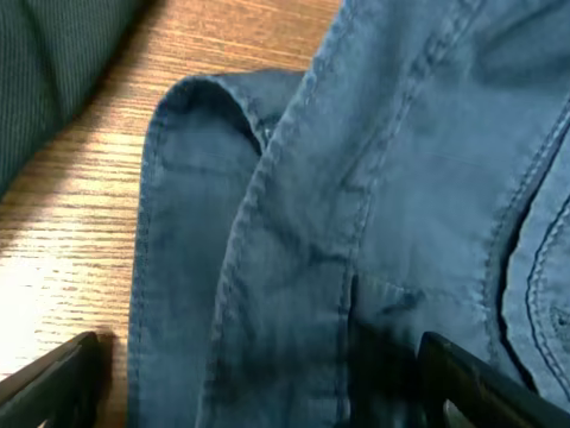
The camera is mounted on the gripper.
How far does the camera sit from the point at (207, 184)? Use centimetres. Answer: 11.2cm
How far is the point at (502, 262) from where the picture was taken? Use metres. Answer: 0.132m
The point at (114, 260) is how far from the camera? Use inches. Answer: 4.1in
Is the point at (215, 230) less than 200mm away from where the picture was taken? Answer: yes
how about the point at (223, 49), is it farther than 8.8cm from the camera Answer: yes
